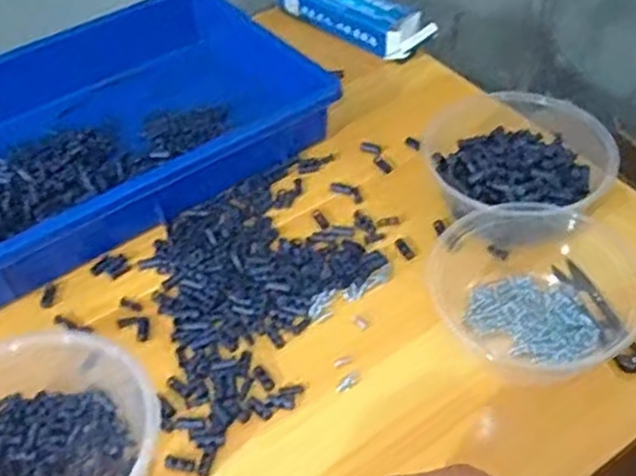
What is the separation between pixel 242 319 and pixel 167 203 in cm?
13.9

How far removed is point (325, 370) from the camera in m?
0.498

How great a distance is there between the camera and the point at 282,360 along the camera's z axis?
1.660ft

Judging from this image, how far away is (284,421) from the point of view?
0.473 meters

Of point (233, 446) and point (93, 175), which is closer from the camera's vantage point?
point (233, 446)

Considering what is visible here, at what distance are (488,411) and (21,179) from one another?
0.426m

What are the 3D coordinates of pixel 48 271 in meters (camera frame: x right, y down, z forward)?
(-0.202, 0.026, 0.567)

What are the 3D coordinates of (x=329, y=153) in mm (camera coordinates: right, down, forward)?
(10, -74, 657)

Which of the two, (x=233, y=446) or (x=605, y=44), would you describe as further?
(x=605, y=44)

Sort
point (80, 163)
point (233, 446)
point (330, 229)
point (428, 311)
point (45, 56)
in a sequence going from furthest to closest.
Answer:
1. point (45, 56)
2. point (80, 163)
3. point (330, 229)
4. point (428, 311)
5. point (233, 446)

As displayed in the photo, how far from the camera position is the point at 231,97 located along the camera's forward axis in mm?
761

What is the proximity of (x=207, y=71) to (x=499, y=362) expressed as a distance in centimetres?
43.9

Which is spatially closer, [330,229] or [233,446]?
[233,446]

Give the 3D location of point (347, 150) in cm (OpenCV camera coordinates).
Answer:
(2.6, -7.7, 65.9)

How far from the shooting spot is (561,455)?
1.543 feet

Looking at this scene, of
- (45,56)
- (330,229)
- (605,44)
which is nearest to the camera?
(330,229)

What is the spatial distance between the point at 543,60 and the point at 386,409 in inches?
31.56

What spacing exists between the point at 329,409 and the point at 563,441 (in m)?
0.155

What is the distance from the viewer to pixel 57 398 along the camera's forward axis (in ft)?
1.577

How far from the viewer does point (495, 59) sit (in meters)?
1.132

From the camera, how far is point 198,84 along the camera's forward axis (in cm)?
76.5

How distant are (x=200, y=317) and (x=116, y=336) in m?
0.059

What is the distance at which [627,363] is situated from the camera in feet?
1.572
